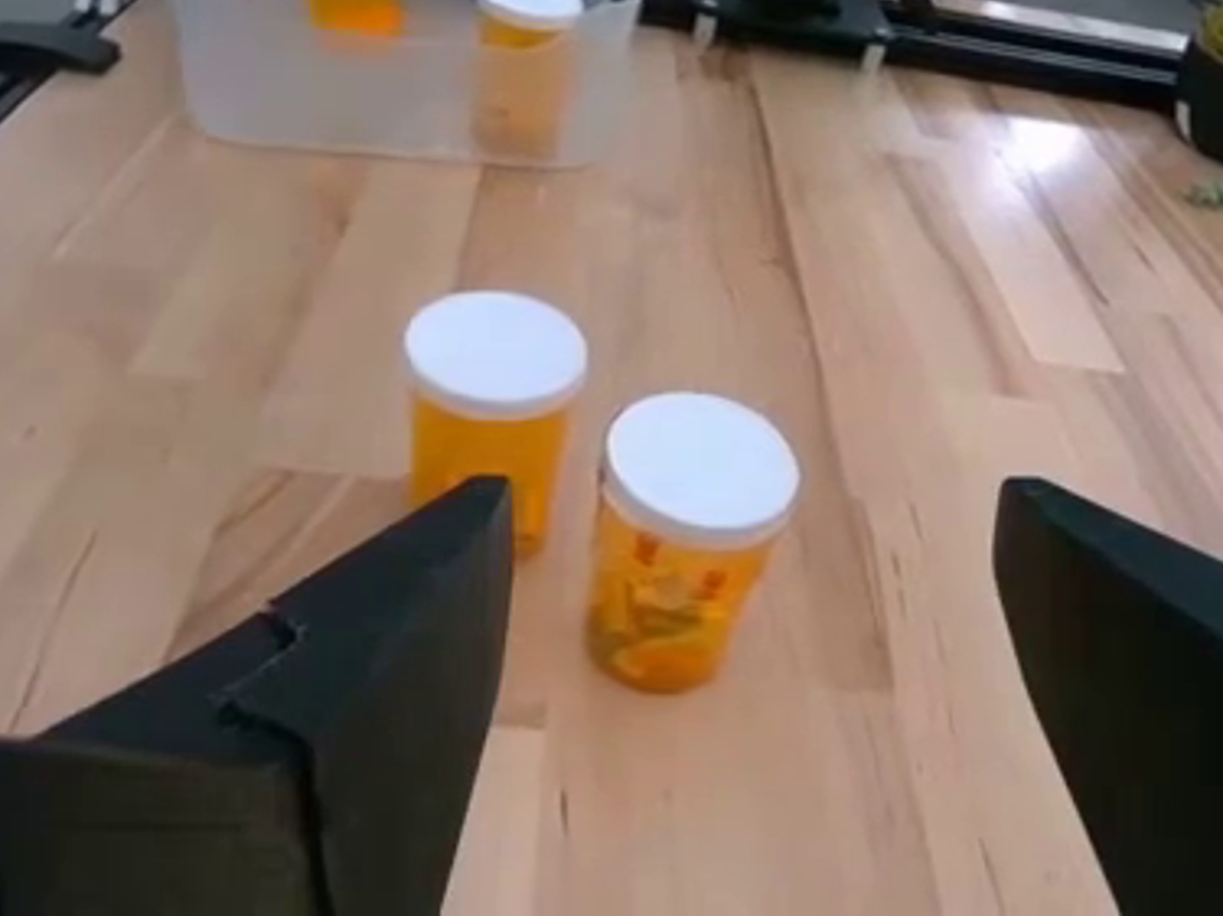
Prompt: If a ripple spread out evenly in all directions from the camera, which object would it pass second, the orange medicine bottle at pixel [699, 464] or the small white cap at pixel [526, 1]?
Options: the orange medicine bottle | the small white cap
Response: the small white cap

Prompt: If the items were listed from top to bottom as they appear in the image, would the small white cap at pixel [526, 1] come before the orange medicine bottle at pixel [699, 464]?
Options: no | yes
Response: yes

